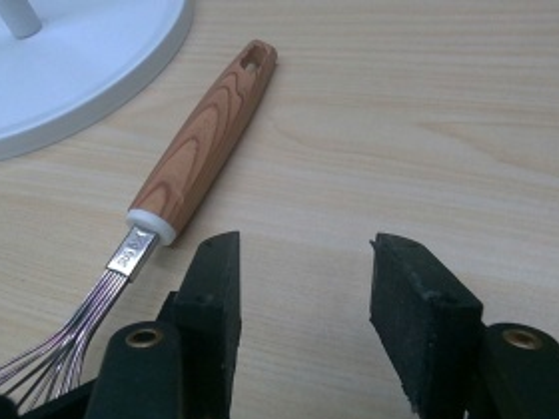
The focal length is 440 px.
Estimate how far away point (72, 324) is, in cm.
15.6
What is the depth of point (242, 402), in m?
0.14
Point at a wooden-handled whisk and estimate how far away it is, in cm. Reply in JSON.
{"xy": [36, 376], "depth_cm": 15.4}
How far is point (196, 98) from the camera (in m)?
0.22
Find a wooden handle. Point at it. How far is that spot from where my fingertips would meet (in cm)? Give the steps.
Where the fingertips would meet: pixel (305, 264), depth ~ 11.2 cm
Wooden handle: pixel (178, 182), depth ~ 16.9 cm
Ahead = object depth - fingertip depth = 16.9 - 11.2 = 5.7 cm
Right of the fingertips ~ -4.5 cm
Down from the fingertips ~ -2.8 cm
Straight-line distance = sqrt(ahead**2 + right**2 + down**2) = sqrt(5.7**2 + (-4.5)**2 + (-2.8)**2) = 7.8 cm
